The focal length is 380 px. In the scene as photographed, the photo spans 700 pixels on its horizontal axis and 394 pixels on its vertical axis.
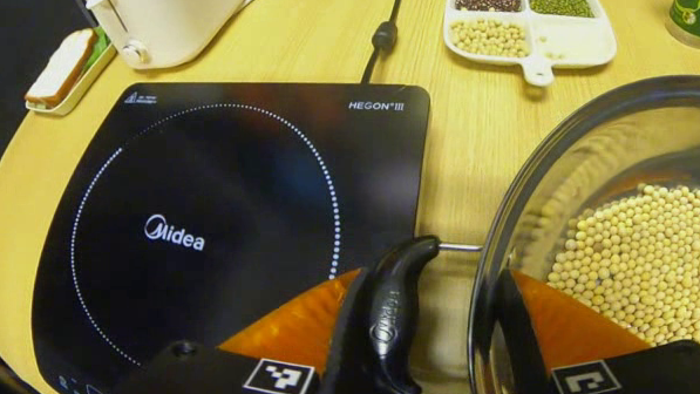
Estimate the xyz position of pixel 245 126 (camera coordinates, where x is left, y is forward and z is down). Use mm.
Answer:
(66, 222, -46)

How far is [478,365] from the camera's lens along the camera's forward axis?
4.41 inches

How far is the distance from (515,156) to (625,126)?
75 mm

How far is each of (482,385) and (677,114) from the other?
185 mm

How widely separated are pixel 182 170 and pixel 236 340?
14.4 centimetres

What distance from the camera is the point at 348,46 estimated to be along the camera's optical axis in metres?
0.313

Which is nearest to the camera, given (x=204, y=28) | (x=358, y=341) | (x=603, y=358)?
(x=603, y=358)

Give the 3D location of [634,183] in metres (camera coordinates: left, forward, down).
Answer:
(-0.169, 0.180, 0.000)

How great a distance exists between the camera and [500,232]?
0.137m

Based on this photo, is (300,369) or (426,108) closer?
(300,369)

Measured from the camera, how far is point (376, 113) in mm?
206

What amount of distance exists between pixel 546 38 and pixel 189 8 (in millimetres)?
345

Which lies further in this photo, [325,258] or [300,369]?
[325,258]

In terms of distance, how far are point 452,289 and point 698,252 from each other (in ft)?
0.496

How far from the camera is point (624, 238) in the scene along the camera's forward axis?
0.172 m

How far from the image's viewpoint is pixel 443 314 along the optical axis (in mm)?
188

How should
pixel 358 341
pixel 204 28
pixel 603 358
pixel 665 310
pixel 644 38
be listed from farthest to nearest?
pixel 204 28 → pixel 644 38 → pixel 665 310 → pixel 358 341 → pixel 603 358

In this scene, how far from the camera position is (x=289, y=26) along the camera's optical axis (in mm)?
355

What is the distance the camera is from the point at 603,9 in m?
0.238

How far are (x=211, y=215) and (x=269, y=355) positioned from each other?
114 mm

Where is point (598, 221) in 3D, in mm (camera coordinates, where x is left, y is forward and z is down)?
(-139, 182, 23)

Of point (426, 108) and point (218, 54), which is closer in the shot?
point (426, 108)

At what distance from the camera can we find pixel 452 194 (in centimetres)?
21.8
